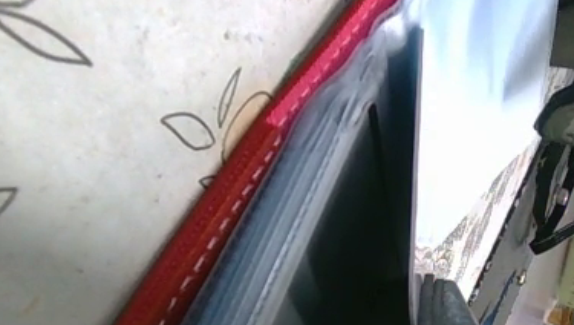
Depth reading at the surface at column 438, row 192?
roughly 0.152m
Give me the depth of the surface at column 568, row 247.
roughly 0.773m
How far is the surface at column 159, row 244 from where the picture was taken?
roughly 0.085m
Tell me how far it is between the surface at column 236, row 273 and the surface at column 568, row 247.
roughly 0.778m
